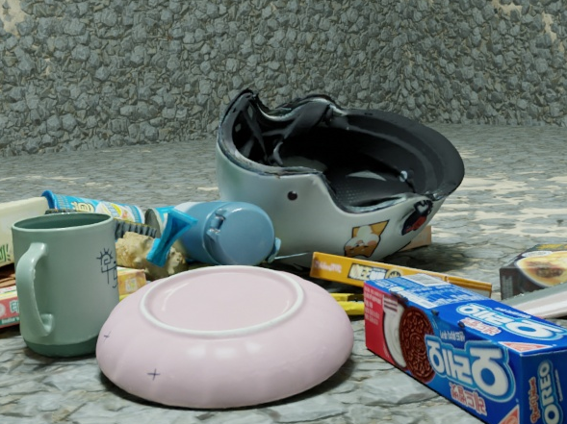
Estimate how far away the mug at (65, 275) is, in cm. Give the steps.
Opposite edges: (65, 212), (65, 356)
Actual size across the line of sight ≈ 11.6 cm
Size in the image = 356 − 212 = 144 px
Focal length ≈ 880 px
Depth = focal length × actual size / size in the image = 880 × 11.6 / 144 = 70.9 cm
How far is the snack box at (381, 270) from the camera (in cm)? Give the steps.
Opposite edges: (311, 264), (490, 294)
Actual size across the line of sight ≈ 16.7 cm
Size in the image = √((490 − 311)² + (294 − 264)²) = 181 px
Depth = focal length × actual size / size in the image = 880 × 16.7 / 181 = 81.2 cm
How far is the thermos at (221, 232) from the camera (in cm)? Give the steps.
Opposite edges: (155, 238), (279, 241)
Actual size across the line of sight ≈ 12.2 cm
Size in the image = √((279 − 155)² + (241 − 238)²) = 124 px
Depth = focal length × actual size / size in the image = 880 × 12.2 / 124 = 86.6 cm
